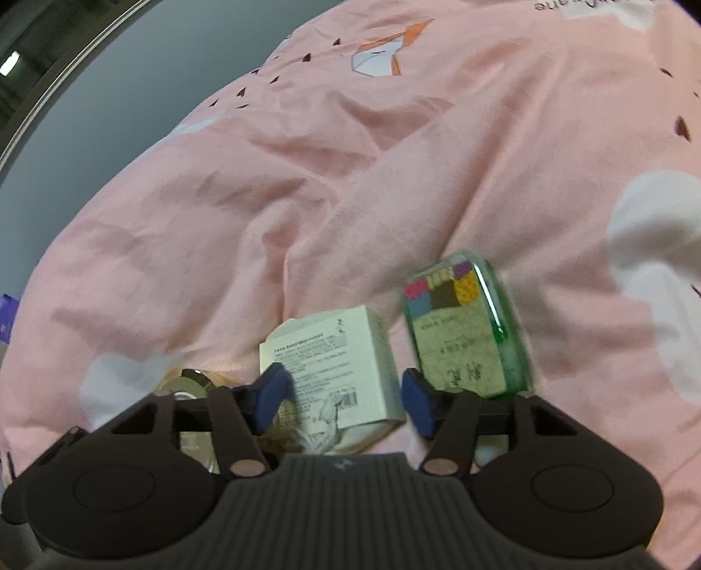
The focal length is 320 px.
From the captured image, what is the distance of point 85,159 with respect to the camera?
0.765 metres

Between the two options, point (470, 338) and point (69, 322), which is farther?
point (69, 322)

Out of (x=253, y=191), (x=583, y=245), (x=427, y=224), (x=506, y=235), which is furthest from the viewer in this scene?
(x=253, y=191)

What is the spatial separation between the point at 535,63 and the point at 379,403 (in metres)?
0.210

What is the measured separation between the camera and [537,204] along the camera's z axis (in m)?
0.128

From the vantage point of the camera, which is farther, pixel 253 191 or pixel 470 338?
pixel 253 191

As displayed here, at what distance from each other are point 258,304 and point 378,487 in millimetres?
149

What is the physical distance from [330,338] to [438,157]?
4.31 inches

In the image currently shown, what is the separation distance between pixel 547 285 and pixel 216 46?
1.328 m

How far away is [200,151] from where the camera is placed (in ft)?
0.640

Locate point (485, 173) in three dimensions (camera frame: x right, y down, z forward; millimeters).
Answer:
(71, -62, 150)

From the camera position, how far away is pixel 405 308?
15.6 centimetres

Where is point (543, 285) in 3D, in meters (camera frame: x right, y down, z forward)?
(0.085, -0.004, 0.124)

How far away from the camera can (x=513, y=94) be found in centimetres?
14.2

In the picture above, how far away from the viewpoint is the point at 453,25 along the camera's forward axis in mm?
238

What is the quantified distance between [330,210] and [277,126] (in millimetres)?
84

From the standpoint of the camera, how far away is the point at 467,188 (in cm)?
15.3

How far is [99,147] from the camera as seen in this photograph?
784mm

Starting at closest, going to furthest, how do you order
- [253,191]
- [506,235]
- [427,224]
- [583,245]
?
1. [583,245]
2. [506,235]
3. [427,224]
4. [253,191]

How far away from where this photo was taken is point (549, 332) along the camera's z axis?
0.394ft

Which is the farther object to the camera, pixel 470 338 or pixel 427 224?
pixel 427 224

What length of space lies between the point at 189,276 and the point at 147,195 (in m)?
0.065

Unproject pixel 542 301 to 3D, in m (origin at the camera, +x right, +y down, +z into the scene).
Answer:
(0.084, 0.003, 0.123)
